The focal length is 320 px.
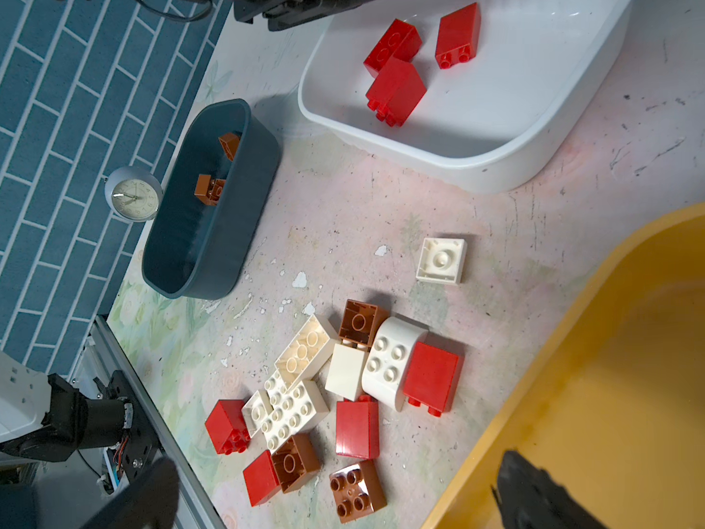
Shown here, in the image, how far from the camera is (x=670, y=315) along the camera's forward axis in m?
0.184

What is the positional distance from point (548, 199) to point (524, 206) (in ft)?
0.047

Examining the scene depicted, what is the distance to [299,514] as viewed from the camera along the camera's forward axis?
272mm

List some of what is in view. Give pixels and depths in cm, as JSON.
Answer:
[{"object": "teal tub", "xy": [256, 182], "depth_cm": 40.1}, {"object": "mat", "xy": [362, 222], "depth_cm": 32.6}, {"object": "yellow tub", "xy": [662, 357], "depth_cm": 18.1}]

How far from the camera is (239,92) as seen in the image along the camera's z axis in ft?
1.832

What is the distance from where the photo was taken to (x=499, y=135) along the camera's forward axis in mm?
270

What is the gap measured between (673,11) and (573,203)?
0.128 meters

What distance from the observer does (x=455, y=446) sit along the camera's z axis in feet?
0.733

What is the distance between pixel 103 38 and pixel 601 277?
80.1cm

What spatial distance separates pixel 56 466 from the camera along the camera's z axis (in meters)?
0.578

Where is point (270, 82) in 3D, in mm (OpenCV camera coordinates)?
(-127, -259, 507)

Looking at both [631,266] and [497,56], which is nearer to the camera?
[631,266]

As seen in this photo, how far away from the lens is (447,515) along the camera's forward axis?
16.2 cm

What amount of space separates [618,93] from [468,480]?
0.816 feet

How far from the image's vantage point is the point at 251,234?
41.1 centimetres

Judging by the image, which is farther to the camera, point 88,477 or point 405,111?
point 88,477

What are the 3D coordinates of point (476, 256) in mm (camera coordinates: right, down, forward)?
(93, -5, 254)

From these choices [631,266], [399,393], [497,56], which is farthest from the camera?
[497,56]
